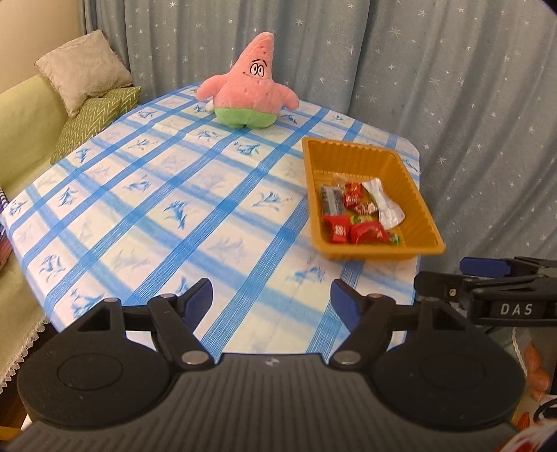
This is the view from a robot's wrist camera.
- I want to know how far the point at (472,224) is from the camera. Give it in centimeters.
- 80.5 centimeters.
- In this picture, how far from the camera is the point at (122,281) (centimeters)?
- About 32.2 centimeters from the camera.
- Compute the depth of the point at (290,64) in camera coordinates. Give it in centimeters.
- Around 84.5 centimeters.
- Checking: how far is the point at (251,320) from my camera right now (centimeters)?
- Its depth is about 31.4 centimeters.
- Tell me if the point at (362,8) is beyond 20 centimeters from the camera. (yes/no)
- Yes.
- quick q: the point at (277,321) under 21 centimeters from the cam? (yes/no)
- No.
